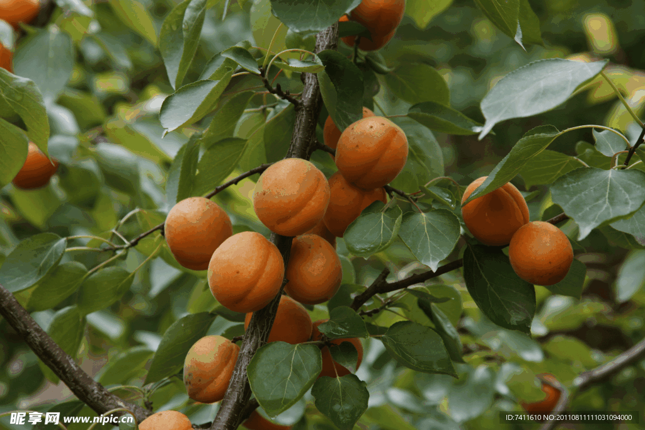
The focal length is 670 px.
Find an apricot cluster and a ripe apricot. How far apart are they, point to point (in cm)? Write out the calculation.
Apricot cluster: pixel (518, 233), depth ~ 41.0 cm
Ripe apricot: pixel (245, 272), depth ~ 37.5 cm
Offset across the image ~ 16.5 cm
Depth offset = 41.0 - 37.5 = 3.5 cm
Distance = sqrt(offset across the image**2 + depth offset**2) = sqrt(16.5**2 + 3.5**2) = 16.9 cm
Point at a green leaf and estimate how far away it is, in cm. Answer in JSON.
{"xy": [535, 89], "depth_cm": 32.3}
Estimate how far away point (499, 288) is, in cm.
43.2
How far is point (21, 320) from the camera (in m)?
0.43
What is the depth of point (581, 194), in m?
0.35
